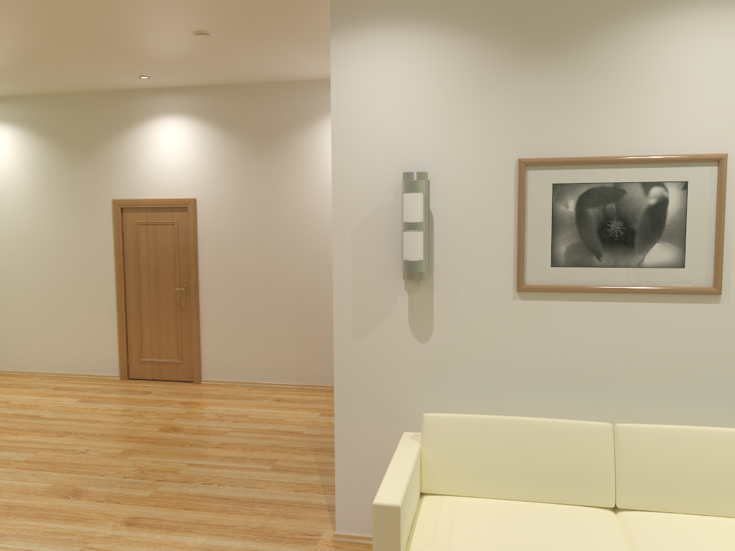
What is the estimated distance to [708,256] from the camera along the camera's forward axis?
3.19 metres

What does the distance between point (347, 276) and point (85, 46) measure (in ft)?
11.6

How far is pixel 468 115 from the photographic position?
11.0 feet

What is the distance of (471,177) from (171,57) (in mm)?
3648

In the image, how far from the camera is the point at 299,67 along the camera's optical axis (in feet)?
20.4

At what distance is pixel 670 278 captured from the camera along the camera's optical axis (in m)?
3.23

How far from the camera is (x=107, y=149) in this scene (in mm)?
7299

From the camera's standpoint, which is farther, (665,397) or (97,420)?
(97,420)

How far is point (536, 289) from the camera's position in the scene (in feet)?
11.0

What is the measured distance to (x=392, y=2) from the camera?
11.1 ft

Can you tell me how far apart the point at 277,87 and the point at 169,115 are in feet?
4.27

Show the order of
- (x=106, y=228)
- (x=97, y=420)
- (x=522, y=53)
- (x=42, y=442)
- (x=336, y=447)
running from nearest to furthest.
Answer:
(x=522, y=53), (x=336, y=447), (x=42, y=442), (x=97, y=420), (x=106, y=228)

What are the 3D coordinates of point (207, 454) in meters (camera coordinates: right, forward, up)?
(-1.28, 5.10, -1.44)

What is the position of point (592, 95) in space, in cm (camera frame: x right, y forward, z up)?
(114, 323, 91)

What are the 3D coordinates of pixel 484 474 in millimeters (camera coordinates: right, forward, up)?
(566, 3088, -966)

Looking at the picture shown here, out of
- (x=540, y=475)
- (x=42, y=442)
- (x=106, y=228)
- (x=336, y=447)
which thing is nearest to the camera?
(x=540, y=475)

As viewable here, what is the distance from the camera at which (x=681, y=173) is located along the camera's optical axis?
10.4 ft

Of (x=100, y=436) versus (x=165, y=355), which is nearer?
(x=100, y=436)

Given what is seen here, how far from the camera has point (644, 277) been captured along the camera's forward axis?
10.7 ft

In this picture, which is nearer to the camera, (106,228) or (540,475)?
(540,475)

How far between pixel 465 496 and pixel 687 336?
1.39 metres

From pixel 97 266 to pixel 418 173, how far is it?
5336mm

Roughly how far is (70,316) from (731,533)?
707 cm
